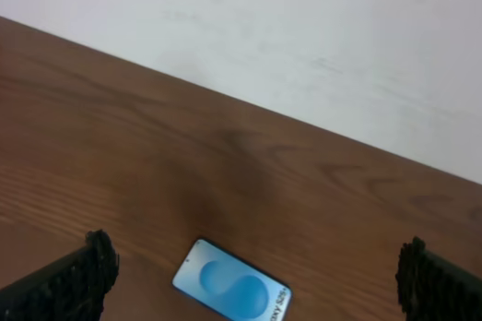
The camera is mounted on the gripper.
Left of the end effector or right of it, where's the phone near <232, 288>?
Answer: left
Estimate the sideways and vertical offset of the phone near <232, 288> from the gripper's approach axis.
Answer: 33 millimetres to the left, then 274 millimetres down
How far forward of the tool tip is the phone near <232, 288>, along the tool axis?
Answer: 219 millimetres
